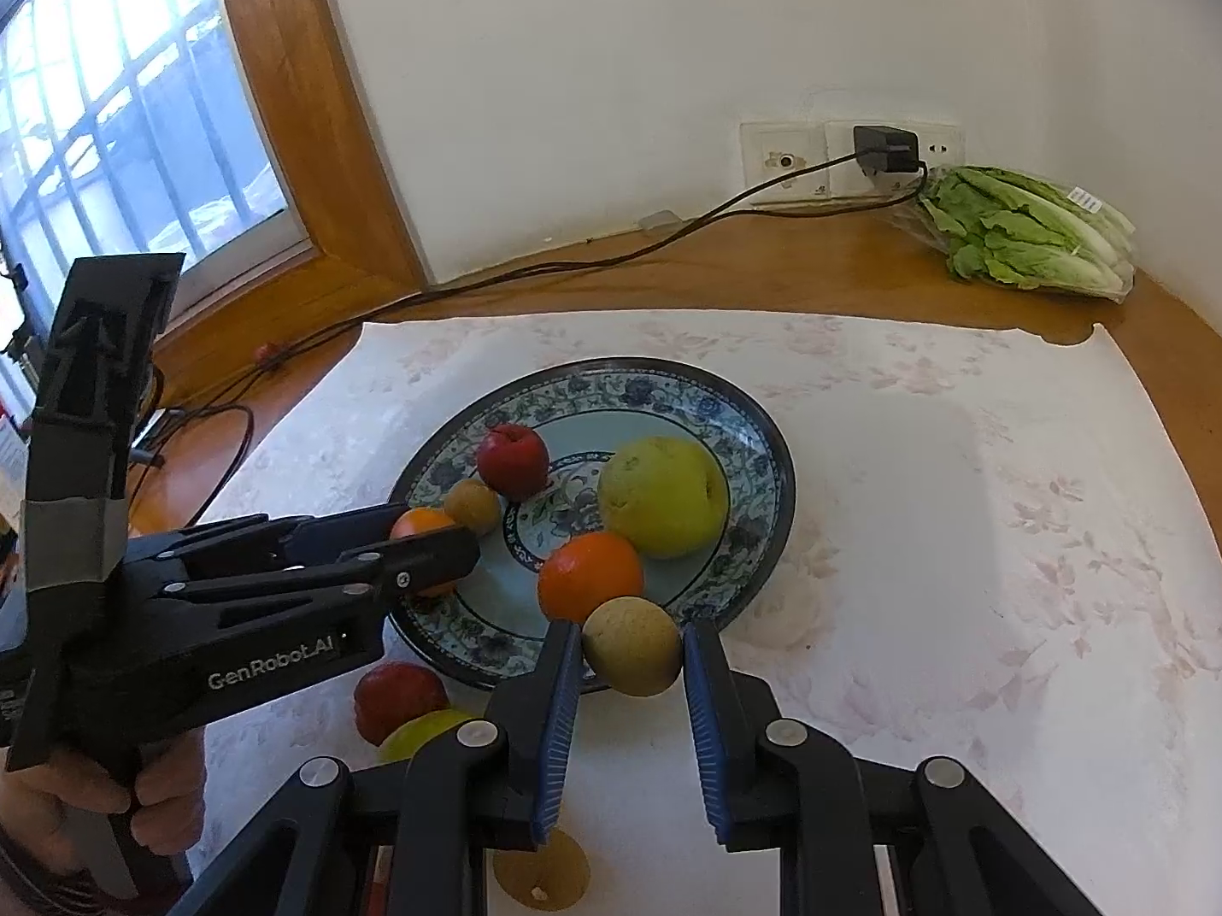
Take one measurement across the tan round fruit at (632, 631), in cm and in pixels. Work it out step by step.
Real size ≈ 2.3 cm
Endpoints: (632, 596), (632, 696)
Size in pixels = 696 - 596 = 100 px
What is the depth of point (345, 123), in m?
0.331
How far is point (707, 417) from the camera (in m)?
0.240
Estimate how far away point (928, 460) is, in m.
0.208
